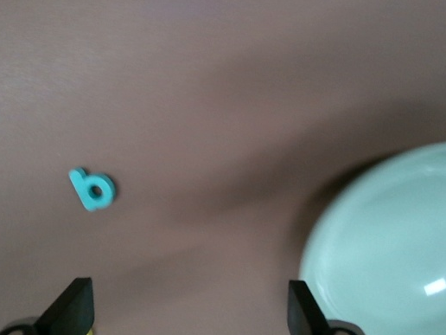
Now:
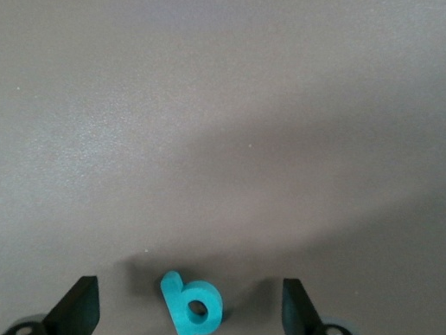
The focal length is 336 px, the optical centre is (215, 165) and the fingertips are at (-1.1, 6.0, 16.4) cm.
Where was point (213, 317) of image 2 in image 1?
[107, 196]
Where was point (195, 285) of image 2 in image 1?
[93, 174]
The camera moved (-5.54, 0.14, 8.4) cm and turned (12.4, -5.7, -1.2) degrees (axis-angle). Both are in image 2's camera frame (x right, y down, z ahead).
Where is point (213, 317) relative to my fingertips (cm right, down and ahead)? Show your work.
Same point in image 1: (107, 196)
Lens distortion: small
With the camera's turn undone = (107, 196) rotated by (-12.4, 5.7, 1.2) degrees = (138, 268)
Parallax in x = 138 - 213 = -75 px
Pixels from centre = 138 - 215 = -77 px
Depth = (focal length × move right - pixels from centre × move ahead) / parallax = (336 × (-5.54) - (-77) × 8.4) / (-75) = (-1861.44 - (-646.8)) / (-75) = -1214.64 / (-75) = 16.2 cm
Right of the camera = (x - centre x) × depth / focal length = (213 - 215) × 16.2 / 336 = -0.1 cm
Down from the camera = (y - centre y) × depth / focal length = (317 - 165) × 16.2 / 336 = 7.3 cm
Offset = (right, down, depth) - fingertips = (-0.1, 7.3, 16.2) - (-1.1, 6.0, 16.4) = (1.0, 1.3, -0.2) cm
Between the fingers? maybe
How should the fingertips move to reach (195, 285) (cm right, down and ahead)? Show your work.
Same point in image 1: (93, 174)
Lens distortion: small
With the camera's turn undone = (93, 174) rotated by (-12.4, 5.7, 1.2) degrees = (126, 245)
Parallax in x = 126 - 195 = -69 px
Pixels from centre = 126 - 215 = -89 px
Depth = (focal length × move right - pixels from centre × move ahead) / parallax = (336 × (-5.54) - (-89) × 8.4) / (-69) = (-1861.44 - (-747.6)) / (-69) = -1113.84 / (-69) = 16.1 cm
Right of the camera = (x - centre x) × depth / focal length = (195 - 215) × 16.1 / 336 = -1.0 cm
Down from the camera = (y - centre y) × depth / focal length = (285 - 165) × 16.1 / 336 = 5.8 cm
Offset = (right, down, depth) - fingertips = (-1.0, 5.8, 16.1) - (-1.1, 6.0, 16.4) = (0.1, -0.2, -0.3) cm
Between the fingers? yes
